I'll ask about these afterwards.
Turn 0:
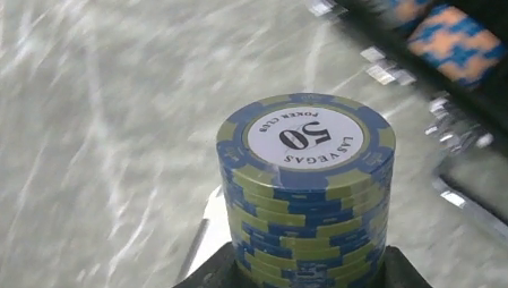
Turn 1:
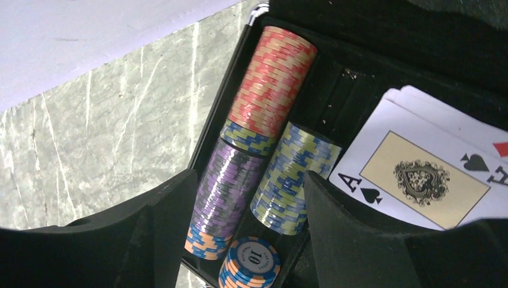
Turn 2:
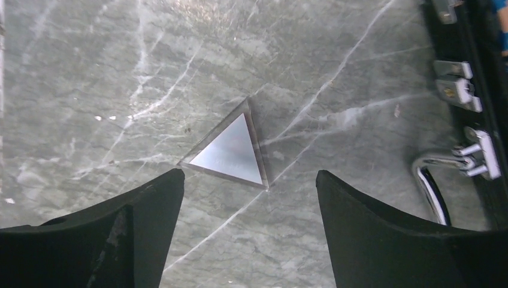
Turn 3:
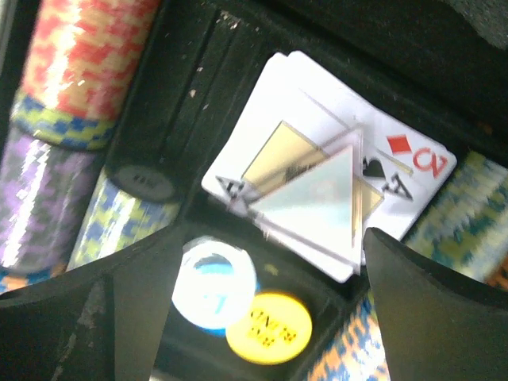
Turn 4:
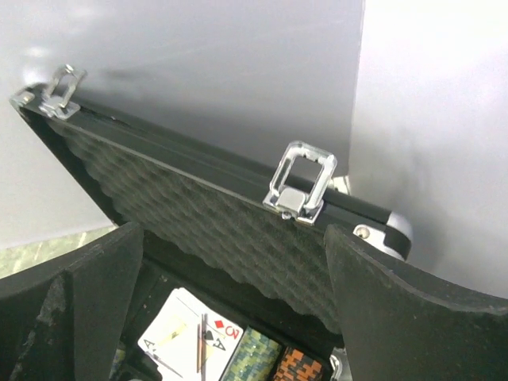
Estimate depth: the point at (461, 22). approx. 13.6 cm
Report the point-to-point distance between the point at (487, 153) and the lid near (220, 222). approx. 18.5 cm
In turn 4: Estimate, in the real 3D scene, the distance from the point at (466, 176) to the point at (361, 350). approx. 10.1 cm
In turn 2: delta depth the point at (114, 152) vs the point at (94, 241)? approx. 12.5 cm
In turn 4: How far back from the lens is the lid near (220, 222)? approx. 27.3 cm
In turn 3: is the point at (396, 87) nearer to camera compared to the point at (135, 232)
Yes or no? yes
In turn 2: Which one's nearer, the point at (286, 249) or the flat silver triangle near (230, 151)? the flat silver triangle near (230, 151)
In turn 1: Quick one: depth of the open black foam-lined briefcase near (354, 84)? approx. 18.4 cm
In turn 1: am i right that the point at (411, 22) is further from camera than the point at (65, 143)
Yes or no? no
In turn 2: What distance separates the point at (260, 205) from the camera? approx. 20.6 cm
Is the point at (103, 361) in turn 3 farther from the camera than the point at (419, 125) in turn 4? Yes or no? no
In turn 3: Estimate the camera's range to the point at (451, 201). approx. 14.5 cm
